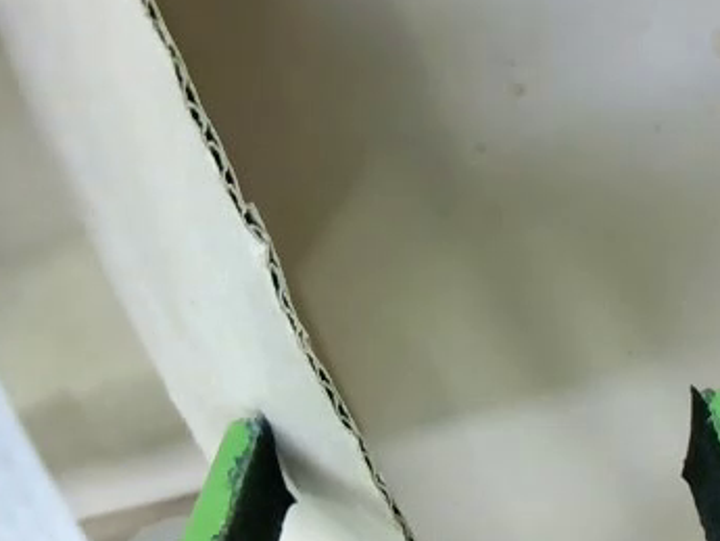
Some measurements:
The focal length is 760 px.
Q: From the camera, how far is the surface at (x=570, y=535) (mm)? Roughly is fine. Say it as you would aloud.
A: three hundred twenty-six millimetres
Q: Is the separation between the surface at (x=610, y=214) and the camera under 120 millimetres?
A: no
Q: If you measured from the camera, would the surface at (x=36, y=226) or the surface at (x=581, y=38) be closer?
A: the surface at (x=581, y=38)
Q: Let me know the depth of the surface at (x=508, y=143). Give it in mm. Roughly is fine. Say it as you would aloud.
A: two hundred seventy-six millimetres
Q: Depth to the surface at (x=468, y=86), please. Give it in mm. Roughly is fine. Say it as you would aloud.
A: two hundred seventy-three millimetres
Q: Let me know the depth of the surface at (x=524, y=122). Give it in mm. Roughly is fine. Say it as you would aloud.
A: two hundred seventy-two millimetres
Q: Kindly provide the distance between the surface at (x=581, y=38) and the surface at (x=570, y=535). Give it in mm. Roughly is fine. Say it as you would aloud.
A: two hundred eighteen millimetres
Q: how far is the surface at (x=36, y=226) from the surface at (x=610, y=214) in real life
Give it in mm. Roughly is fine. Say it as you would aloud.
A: two hundred fifty-two millimetres
